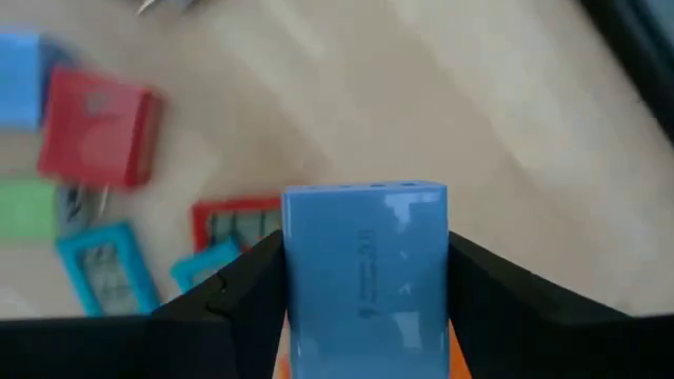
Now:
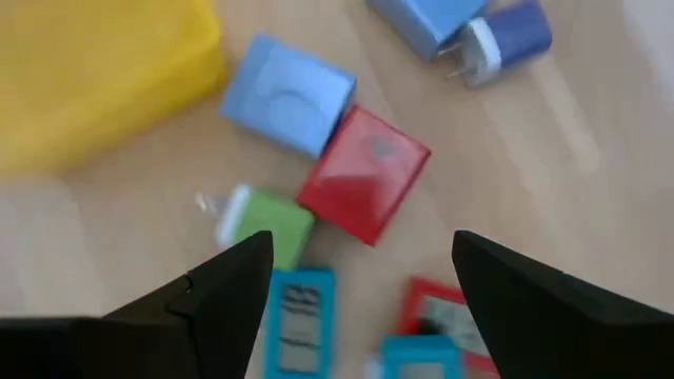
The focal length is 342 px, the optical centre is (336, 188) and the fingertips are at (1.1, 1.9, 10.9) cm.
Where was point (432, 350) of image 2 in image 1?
[210, 255]
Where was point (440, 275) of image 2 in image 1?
[221, 191]
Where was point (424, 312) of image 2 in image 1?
[209, 227]
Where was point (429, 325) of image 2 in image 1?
[213, 237]
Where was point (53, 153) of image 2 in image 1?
out of view
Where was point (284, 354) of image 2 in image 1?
[104, 302]
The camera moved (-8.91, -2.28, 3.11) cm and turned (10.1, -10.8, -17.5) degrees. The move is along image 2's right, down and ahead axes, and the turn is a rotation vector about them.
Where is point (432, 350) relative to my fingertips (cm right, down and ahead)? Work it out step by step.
Same point in image 1: (210, 255)
Lens distortion: small
Without the rotation = (210, 255) rotated by (-10.1, 10.8, 17.5) degrees = (252, 282)
Parallax in x = 252 - 432 = -180 px
Pixels from centre = 252 - 336 = -84 px
Depth = (focal length * move right - pixels from centre * move ahead) / parallax = (342 * (-8.91) - (-84) * 3.11) / (-180) = (-3047.22 - (-261.24)) / (-180) = -2785.98 / (-180) = 15.5 cm
Right of the camera = (x - centre x) * depth / focal length = (432 - 336) * 15.5 / 342 = 4.4 cm
Down from the camera = (y - centre y) * depth / focal length = (350 - 188) * 15.5 / 342 = 7.3 cm
Offset = (right, down, depth) - fingertips = (4.4, 7.3, 15.5) - (1.1, 1.9, 10.9) = (3.3, 5.4, 4.6) cm
Between the fingers? no
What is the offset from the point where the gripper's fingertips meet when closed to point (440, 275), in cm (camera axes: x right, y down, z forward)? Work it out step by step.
Same point in image 1: (221, 191)
Lens distortion: small
Without the rotation = (221, 191) rotated by (-10.1, 10.8, 17.5) degrees = (283, 226)
Parallax in x = 283 - 440 = -157 px
Pixels from centre = 283 - 336 = -53 px
Depth = (focal length * move right - pixels from centre * move ahead) / parallax = (342 * (-8.91) - (-53) * 3.11) / (-157) = (-3047.22 - (-164.83)) / (-157) = -2882.39 / (-157) = 18.4 cm
Right of the camera = (x - centre x) * depth / focal length = (440 - 336) * 18.4 / 342 = 5.6 cm
Down from the camera = (y - centre y) * depth / focal length = (275 - 188) * 18.4 / 342 = 4.7 cm
Offset = (right, down, depth) - fingertips = (5.6, 4.7, 18.4) - (1.1, 1.9, 10.9) = (4.5, 2.8, 7.5) cm
Between the fingers? no
